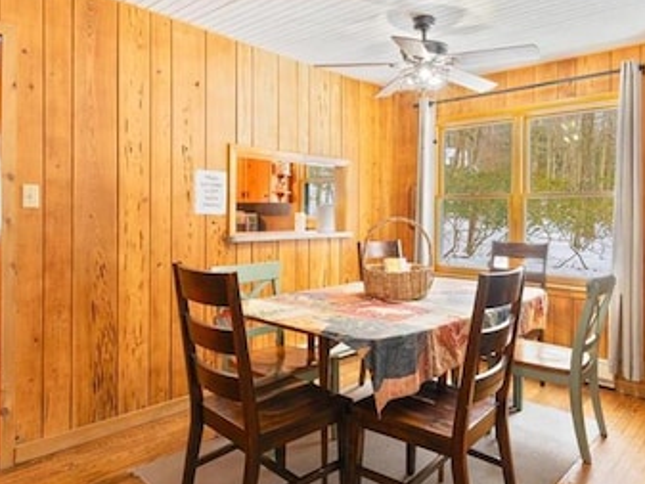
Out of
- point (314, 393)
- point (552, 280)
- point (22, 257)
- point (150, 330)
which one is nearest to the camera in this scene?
point (314, 393)

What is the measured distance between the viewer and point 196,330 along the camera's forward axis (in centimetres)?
194

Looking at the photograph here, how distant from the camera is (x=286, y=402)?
6.79ft

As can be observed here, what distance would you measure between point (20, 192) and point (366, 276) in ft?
5.82

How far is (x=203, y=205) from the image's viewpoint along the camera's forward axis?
3.41m

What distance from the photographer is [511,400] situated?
10.4 ft

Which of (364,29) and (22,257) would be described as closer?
(22,257)

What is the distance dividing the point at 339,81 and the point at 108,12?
1.95 metres

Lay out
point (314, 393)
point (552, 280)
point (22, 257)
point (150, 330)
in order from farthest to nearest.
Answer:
point (552, 280) → point (150, 330) → point (22, 257) → point (314, 393)

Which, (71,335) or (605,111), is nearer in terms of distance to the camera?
(71,335)

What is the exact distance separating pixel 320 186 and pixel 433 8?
1.88 metres

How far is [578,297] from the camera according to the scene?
3.69 meters

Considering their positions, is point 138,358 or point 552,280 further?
point 552,280

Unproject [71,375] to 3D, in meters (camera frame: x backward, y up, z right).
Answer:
(-2.87, -0.70, -1.33)

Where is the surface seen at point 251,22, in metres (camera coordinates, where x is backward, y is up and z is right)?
(-3.19, 1.39, -0.44)

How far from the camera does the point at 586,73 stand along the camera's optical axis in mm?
3568

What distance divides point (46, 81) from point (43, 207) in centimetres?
65

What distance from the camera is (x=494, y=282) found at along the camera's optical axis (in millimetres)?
1730

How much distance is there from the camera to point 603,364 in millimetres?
3453

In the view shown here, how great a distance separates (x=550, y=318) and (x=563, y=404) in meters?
0.75

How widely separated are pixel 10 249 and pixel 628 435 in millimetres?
3376

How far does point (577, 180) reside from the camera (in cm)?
372

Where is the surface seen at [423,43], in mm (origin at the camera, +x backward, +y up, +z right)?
(-2579, 1034, 528)
